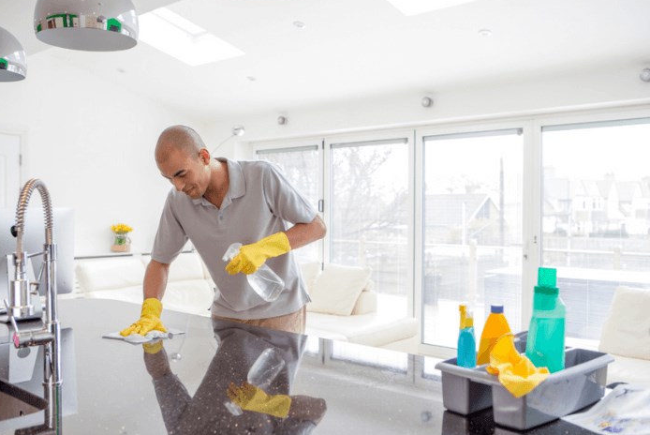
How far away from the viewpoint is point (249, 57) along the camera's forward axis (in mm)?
5035

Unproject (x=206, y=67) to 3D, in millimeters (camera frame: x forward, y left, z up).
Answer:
(5429, 1068, 1347)

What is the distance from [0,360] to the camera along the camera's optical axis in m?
1.55

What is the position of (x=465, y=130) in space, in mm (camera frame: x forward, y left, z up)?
(5201, -1223, 751)

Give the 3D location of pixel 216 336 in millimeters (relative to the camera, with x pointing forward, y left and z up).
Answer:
(1746, 314, -344)

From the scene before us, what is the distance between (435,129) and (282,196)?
352 cm

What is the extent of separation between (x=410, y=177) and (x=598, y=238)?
1.71 meters

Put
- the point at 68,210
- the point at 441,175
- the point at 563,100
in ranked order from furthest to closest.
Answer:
the point at 441,175 → the point at 563,100 → the point at 68,210

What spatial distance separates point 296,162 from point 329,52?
1.98 meters

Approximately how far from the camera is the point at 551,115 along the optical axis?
186 inches

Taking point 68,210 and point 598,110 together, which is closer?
point 68,210

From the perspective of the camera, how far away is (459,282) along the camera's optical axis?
536 cm

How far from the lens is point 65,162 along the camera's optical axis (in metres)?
6.00

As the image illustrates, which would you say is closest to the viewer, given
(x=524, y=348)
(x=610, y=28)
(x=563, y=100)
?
(x=524, y=348)

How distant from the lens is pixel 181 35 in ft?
17.4

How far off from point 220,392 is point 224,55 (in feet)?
14.6

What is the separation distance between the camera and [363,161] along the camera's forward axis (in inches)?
235

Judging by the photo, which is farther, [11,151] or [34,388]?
[11,151]

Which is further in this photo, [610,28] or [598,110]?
[598,110]

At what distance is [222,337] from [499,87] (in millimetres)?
3682

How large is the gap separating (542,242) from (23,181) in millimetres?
4720

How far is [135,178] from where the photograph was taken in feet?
21.7

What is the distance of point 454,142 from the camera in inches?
210
